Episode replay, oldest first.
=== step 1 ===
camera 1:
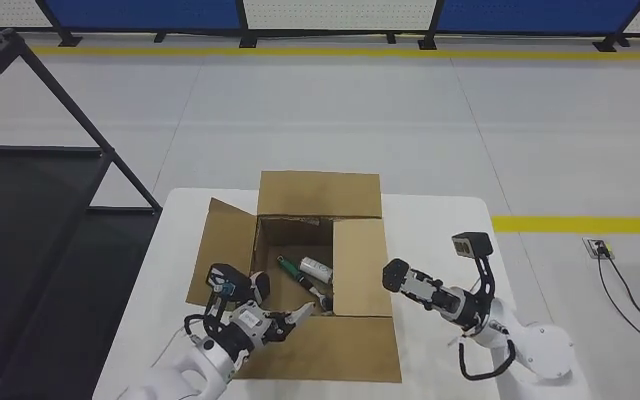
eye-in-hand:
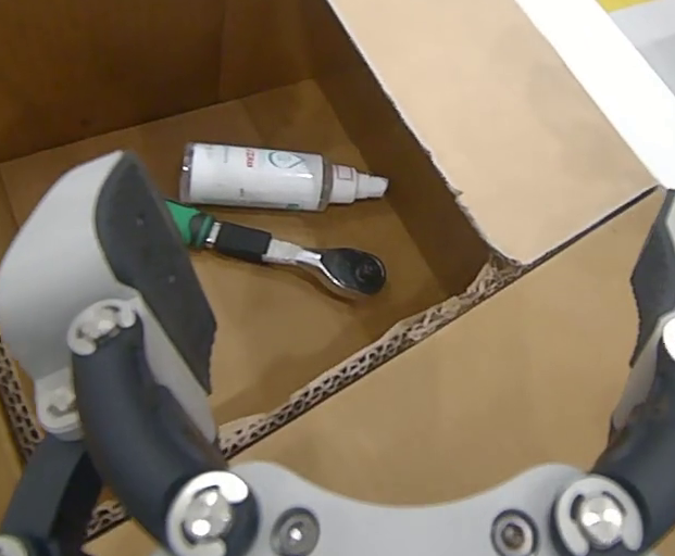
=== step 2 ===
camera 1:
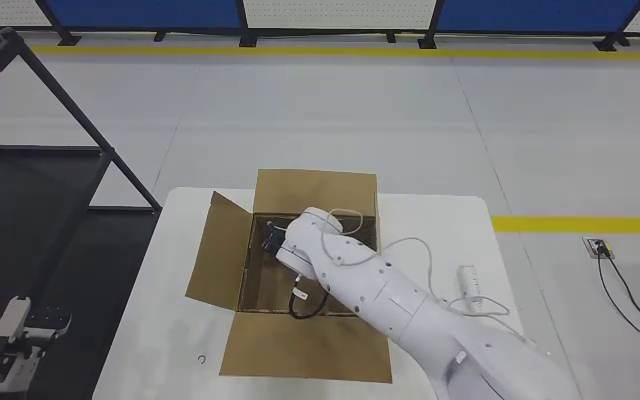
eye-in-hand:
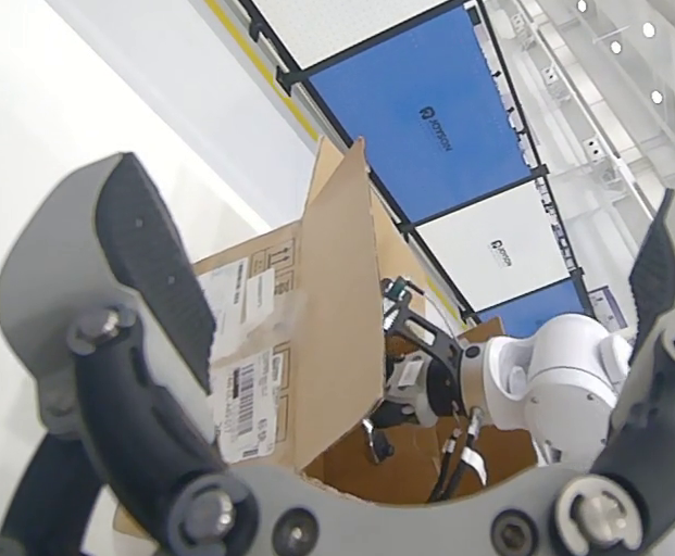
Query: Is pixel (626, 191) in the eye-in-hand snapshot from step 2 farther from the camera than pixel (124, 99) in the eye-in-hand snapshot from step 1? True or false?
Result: true
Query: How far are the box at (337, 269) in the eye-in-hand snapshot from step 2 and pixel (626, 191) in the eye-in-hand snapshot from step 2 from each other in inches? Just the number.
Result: 284.7
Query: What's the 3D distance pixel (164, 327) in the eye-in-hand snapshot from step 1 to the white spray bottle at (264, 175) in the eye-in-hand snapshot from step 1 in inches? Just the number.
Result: 10.3
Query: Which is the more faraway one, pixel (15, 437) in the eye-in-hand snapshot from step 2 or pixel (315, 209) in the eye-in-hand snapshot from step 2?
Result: pixel (315, 209) in the eye-in-hand snapshot from step 2
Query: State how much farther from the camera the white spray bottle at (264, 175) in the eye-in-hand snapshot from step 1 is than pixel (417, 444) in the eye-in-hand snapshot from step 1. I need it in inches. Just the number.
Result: 6.3
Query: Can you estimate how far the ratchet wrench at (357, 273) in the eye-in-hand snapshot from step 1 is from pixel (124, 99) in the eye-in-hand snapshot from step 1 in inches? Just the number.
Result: 7.6
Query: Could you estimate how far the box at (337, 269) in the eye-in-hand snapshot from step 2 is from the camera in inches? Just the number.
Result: 16.1
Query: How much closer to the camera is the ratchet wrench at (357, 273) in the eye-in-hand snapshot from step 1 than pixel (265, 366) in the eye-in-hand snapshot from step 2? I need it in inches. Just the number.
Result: 3.7
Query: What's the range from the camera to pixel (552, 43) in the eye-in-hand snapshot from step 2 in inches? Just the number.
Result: 271.8
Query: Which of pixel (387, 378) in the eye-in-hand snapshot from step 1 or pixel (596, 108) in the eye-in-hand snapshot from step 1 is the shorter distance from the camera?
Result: pixel (387, 378) in the eye-in-hand snapshot from step 1
